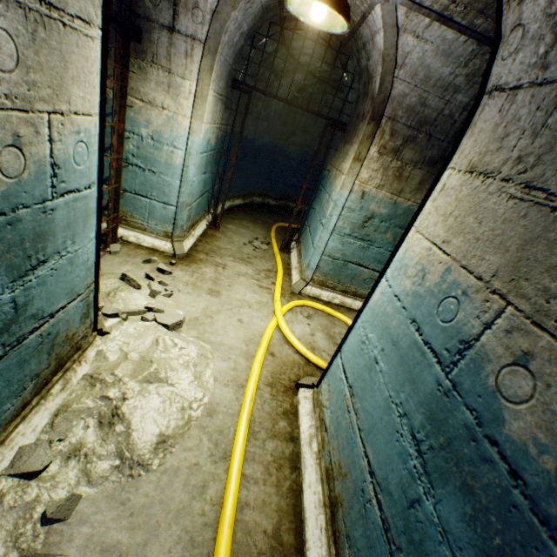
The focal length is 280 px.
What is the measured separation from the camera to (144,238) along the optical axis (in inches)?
140

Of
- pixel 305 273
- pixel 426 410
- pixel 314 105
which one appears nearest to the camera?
pixel 426 410

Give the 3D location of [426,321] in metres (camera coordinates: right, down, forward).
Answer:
(0.65, 0.19, 1.23)

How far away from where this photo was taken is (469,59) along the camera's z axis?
96.2 inches

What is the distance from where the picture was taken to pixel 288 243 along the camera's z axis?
5.45 metres

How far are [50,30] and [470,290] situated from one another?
1758 millimetres

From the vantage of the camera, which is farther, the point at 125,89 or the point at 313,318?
the point at 313,318

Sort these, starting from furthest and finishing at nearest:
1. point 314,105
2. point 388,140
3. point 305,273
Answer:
point 314,105 → point 305,273 → point 388,140

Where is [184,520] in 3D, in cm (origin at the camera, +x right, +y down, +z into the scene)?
(-48, 124, 142)

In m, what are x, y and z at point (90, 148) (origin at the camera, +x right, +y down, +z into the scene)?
(-0.91, -0.63, 1.35)

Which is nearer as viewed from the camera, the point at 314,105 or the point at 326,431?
the point at 326,431

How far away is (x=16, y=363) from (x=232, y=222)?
441 centimetres

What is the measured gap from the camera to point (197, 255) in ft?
12.6

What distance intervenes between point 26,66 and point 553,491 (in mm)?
1911

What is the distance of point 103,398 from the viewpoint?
1.69m

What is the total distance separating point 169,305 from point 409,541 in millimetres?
2428

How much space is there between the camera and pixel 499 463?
781mm

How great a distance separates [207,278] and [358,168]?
7.18 ft

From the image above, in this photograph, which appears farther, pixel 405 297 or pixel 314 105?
pixel 314 105

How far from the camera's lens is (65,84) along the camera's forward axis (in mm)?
1089

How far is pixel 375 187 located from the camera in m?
3.25

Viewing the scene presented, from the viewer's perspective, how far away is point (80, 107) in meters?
1.20

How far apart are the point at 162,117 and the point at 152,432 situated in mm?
2962
